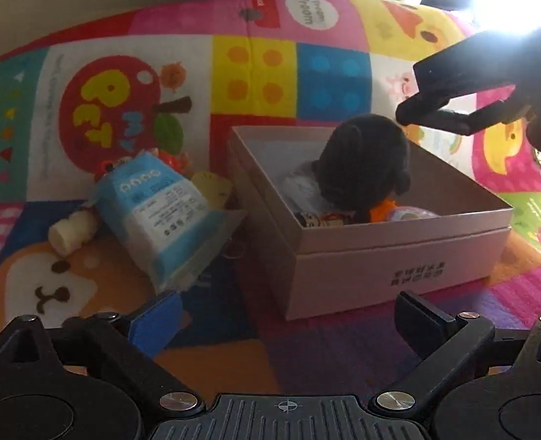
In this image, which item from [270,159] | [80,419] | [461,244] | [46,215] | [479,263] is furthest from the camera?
[270,159]

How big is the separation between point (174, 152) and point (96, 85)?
0.378ft

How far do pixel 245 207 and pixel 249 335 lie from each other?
4.83 inches

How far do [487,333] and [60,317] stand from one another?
23.3 cm

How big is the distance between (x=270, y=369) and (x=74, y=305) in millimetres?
135

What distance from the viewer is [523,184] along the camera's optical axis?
1.745 feet

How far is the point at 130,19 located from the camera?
37.9 centimetres

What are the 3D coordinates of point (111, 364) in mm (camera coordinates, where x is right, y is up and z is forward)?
(-37, -33, 75)

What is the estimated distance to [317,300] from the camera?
227 millimetres

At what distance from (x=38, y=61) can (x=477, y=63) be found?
428 mm

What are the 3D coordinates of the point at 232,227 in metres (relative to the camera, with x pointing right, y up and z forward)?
(-0.029, -0.006, 0.282)

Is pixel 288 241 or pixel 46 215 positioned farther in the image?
pixel 46 215

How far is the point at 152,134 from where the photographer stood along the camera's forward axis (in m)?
0.366

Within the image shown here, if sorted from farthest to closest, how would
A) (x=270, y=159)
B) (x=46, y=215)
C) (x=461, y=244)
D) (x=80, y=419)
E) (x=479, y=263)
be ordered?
(x=270, y=159)
(x=46, y=215)
(x=479, y=263)
(x=461, y=244)
(x=80, y=419)

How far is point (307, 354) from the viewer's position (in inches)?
8.22

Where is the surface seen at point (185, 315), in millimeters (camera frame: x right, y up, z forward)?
(-55, -61, 228)

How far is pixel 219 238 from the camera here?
0.271 metres

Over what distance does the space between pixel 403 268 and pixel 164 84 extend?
0.299 m

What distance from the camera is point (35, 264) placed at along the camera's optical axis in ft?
0.804

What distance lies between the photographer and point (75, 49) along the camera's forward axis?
1.130 feet

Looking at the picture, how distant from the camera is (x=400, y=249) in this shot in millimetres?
225

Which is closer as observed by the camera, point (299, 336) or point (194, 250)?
point (299, 336)

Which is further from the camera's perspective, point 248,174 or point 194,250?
point 248,174
